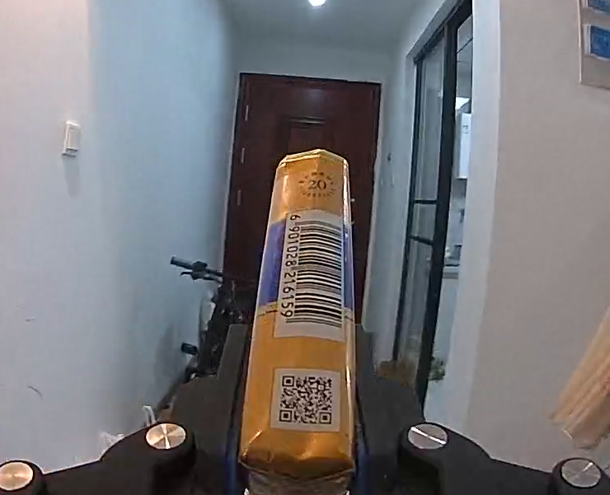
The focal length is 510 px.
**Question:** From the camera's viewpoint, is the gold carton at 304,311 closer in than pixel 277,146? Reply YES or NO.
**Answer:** YES

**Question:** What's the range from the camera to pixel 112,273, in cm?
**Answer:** 173.2 centimeters from the camera.

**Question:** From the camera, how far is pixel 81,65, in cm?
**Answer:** 126.8 centimeters, roughly.

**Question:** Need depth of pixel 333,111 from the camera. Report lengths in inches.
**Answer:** Around 165.2 inches.

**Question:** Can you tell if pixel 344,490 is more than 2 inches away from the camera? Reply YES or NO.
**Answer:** YES

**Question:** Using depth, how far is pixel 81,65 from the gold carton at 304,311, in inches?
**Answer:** About 56.3 inches apart.

